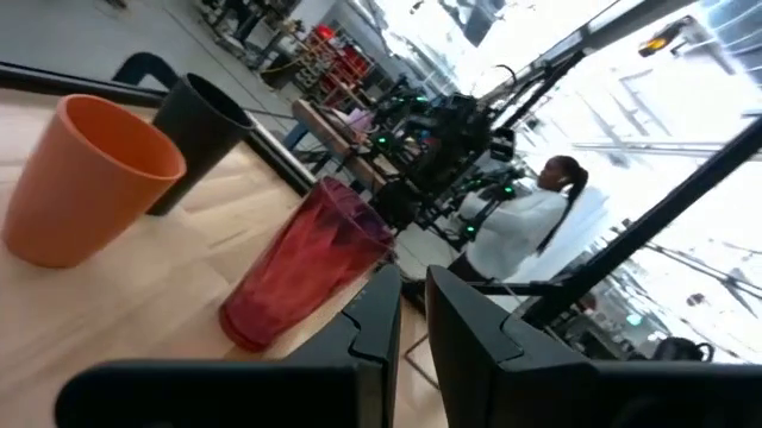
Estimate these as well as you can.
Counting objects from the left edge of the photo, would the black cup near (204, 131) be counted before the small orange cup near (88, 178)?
No.
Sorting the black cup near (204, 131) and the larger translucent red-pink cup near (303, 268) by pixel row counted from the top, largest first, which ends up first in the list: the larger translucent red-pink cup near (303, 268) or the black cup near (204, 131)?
The larger translucent red-pink cup.
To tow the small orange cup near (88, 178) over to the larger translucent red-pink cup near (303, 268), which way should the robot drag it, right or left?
Right.
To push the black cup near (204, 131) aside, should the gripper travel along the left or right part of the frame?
Left.
